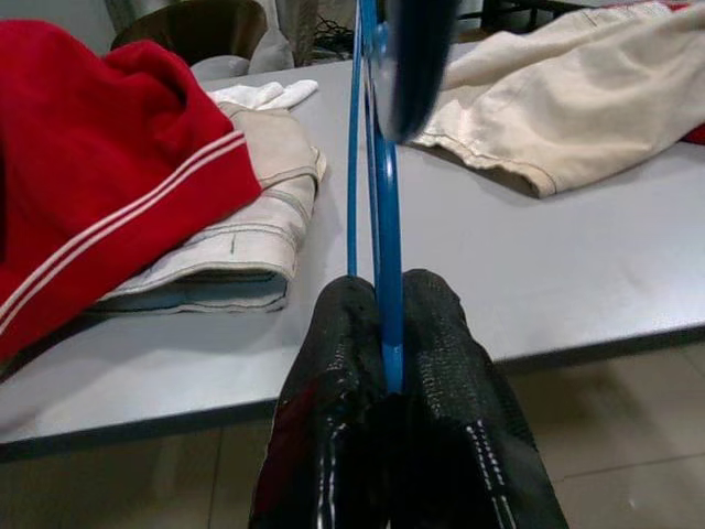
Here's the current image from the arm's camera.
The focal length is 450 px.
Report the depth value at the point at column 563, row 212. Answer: 323 mm
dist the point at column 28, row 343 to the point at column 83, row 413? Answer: 63 mm
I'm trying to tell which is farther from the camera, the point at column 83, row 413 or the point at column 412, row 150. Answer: the point at column 412, row 150
